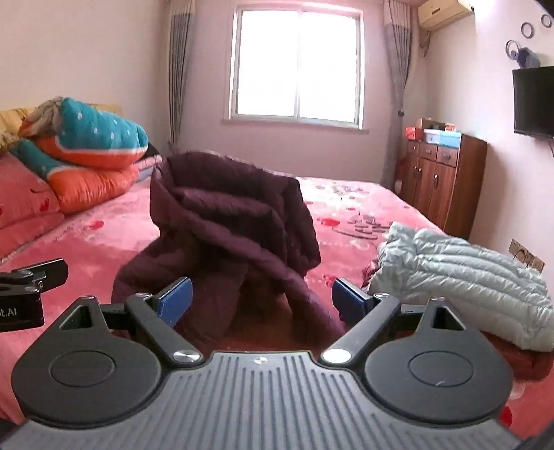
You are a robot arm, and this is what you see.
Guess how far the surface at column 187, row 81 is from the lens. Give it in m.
2.08 m, roughly.
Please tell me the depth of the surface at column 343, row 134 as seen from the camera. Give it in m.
2.24 m.
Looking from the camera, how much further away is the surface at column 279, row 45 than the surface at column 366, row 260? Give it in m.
Around 1.47 m deeper.
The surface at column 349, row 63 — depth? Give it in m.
Roughly 2.05 m from the viewpoint.
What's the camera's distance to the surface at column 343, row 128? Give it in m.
Maybe 2.22 m.
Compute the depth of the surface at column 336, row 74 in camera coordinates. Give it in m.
That's 2.11 m.
